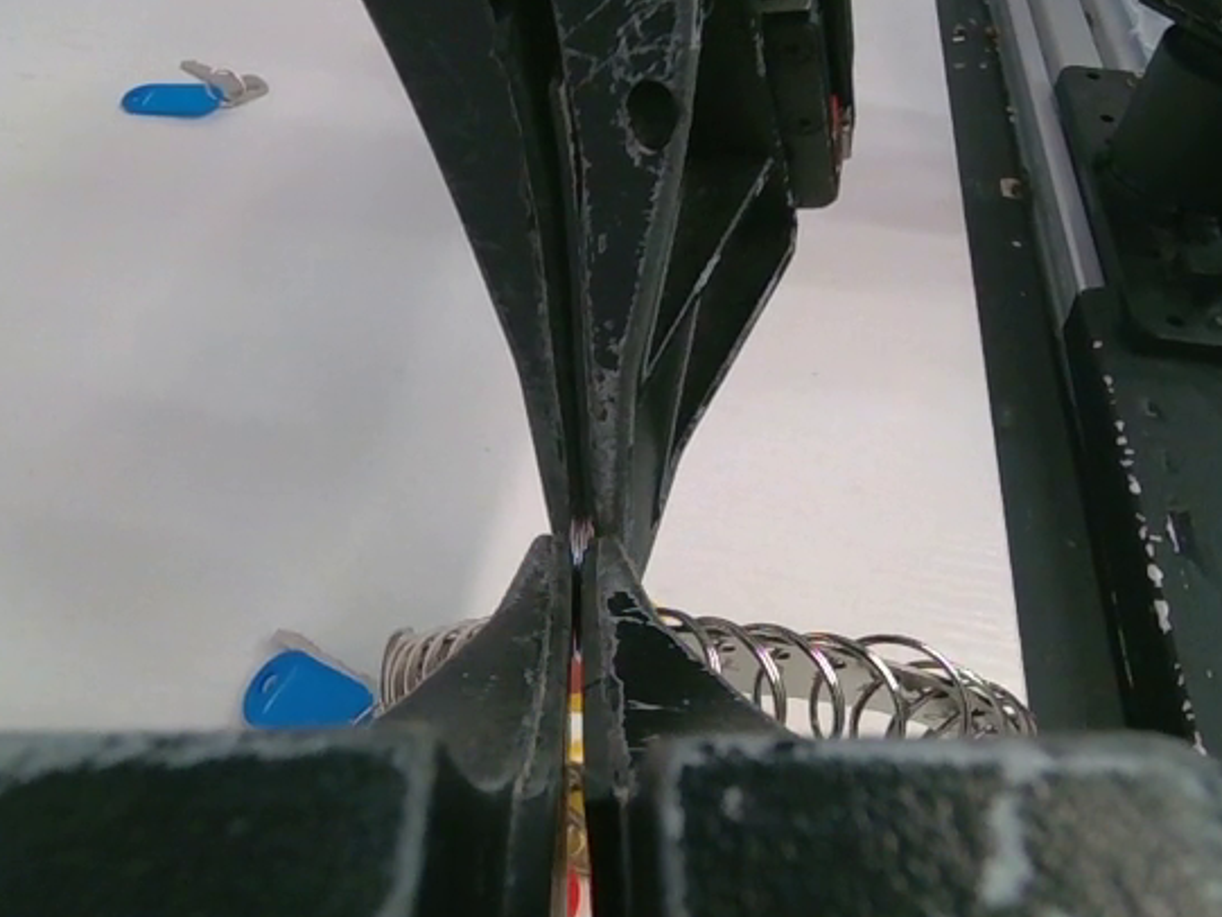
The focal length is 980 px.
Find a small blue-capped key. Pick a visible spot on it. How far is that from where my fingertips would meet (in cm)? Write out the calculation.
Where the fingertips would meet: pixel (579, 561), depth ≈ 14.9 cm
Small blue-capped key: pixel (163, 100), depth ≈ 45.0 cm
Ahead = object depth - fingertip depth = 45.0 - 14.9 = 30.1 cm
Right of the fingertips ≈ -19.8 cm
Down from the fingertips ≈ -17.9 cm
Total distance = sqrt(ahead^2 + right^2 + down^2) = sqrt(30.1^2 + (-19.8)^2 + (-17.9)^2) = 40.2 cm
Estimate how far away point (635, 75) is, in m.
0.122
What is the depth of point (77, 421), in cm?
32.0
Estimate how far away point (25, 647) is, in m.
0.265
